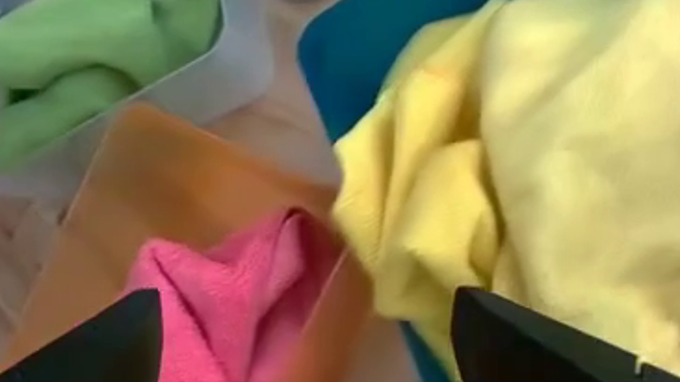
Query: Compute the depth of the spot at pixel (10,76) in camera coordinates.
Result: 14.8 inches.
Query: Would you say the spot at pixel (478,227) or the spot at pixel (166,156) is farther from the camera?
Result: The spot at pixel (166,156).
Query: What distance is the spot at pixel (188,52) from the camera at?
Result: 16.4 inches.
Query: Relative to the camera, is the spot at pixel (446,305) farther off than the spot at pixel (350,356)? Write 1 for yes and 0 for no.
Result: 0
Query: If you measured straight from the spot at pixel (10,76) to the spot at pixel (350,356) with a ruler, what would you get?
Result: 11.1 inches.
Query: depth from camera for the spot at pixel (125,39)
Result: 14.8 inches.
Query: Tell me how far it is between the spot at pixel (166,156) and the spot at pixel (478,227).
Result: 9.2 inches.
